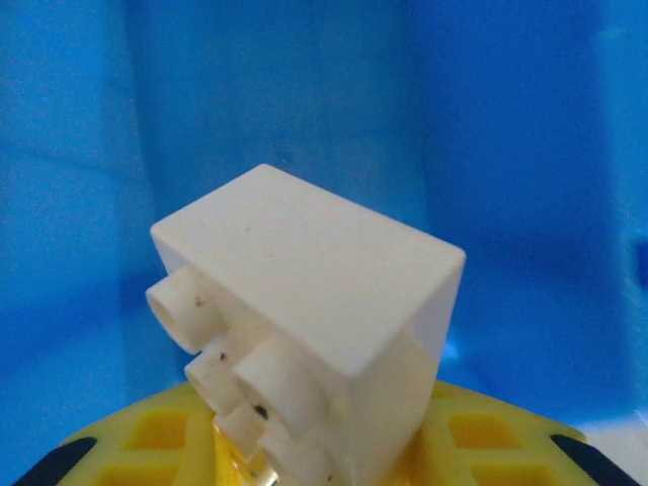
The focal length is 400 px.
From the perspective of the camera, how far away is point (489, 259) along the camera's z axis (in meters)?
0.135

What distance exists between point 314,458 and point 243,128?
15.0 centimetres

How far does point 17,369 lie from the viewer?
0.088 metres

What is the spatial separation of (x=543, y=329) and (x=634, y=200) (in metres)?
0.044

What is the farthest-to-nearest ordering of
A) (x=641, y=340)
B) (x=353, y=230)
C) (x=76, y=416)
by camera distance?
(x=76, y=416), (x=641, y=340), (x=353, y=230)

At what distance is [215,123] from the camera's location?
0.587ft

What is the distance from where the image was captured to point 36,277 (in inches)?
3.94

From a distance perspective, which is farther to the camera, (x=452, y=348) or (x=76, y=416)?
(x=452, y=348)

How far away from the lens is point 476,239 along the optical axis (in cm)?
14.3

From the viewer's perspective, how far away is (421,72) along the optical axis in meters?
0.179

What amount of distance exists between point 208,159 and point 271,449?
14.4 centimetres

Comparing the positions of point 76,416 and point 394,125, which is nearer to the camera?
point 76,416

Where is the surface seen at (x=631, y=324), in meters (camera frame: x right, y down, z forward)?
(0.065, 0.017, 0.082)

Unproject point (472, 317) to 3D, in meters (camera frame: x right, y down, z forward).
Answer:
(0.060, 0.028, 0.154)

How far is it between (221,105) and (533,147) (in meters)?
0.130

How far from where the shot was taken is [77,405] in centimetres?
10.7

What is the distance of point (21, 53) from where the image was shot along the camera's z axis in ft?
0.351

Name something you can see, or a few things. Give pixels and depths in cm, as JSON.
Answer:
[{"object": "held beige brick", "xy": [315, 305], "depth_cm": 5.0}]
